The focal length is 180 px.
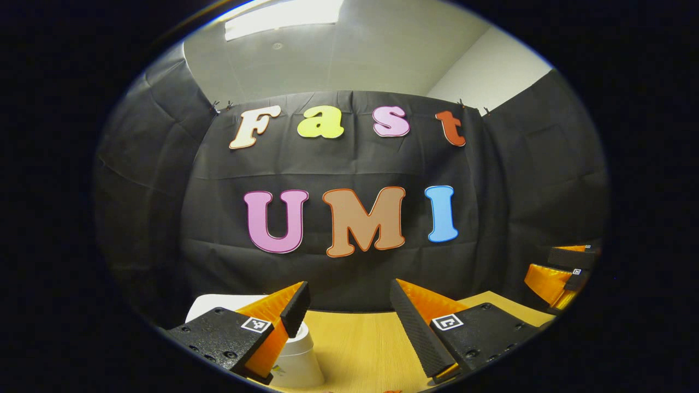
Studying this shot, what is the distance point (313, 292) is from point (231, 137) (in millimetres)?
985

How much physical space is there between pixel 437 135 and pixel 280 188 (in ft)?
2.52

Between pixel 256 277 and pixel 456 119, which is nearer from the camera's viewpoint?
pixel 256 277

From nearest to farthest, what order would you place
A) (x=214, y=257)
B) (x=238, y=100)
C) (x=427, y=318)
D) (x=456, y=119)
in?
1. (x=427, y=318)
2. (x=214, y=257)
3. (x=456, y=119)
4. (x=238, y=100)

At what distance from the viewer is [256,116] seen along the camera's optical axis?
30.83 inches

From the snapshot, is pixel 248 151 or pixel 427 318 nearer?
pixel 427 318

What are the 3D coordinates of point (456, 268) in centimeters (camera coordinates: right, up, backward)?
(48.3, -36.1, -60.9)

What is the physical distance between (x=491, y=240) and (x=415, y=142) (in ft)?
2.15

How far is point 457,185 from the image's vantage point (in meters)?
0.67

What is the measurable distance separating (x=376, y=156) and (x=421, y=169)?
0.662ft

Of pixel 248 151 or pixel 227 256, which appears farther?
pixel 248 151

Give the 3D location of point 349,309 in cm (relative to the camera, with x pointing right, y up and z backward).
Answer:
(-0.1, -55.7, -61.9)

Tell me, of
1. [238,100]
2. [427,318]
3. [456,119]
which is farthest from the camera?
[238,100]

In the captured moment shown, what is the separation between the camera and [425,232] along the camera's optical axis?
65.2cm

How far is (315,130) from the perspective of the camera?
749mm

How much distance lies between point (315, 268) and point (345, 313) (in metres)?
0.29

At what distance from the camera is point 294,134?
747mm

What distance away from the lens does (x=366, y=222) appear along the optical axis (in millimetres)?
651

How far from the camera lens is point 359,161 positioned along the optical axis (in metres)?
0.71

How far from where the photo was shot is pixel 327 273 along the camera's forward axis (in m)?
0.63

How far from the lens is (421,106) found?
2.467 ft

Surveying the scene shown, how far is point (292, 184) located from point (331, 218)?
0.22m

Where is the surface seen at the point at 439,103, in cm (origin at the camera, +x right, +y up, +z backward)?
(50.9, 60.6, -74.5)
